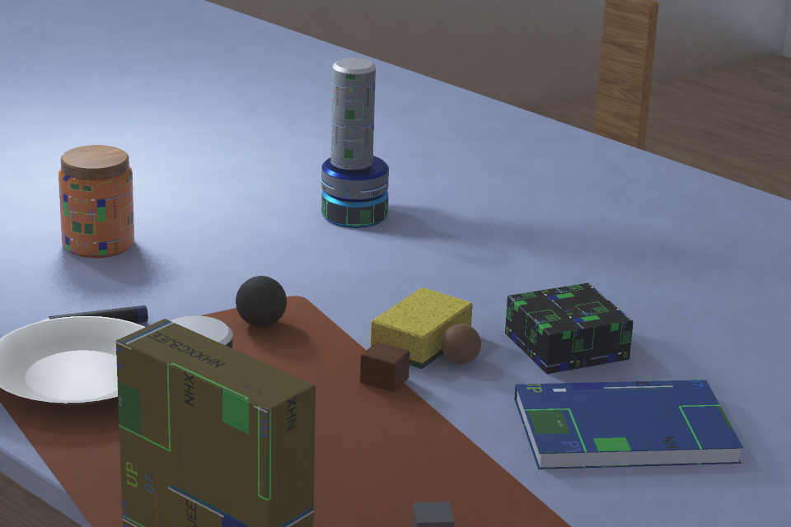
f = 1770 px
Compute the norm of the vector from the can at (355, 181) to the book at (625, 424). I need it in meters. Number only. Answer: 0.58
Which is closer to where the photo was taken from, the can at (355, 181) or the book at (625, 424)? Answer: book
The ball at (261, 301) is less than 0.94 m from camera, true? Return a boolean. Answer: False
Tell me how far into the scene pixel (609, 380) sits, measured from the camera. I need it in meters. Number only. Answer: 1.89
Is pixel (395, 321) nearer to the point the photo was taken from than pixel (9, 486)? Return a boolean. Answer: True
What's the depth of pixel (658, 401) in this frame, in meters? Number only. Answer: 1.81
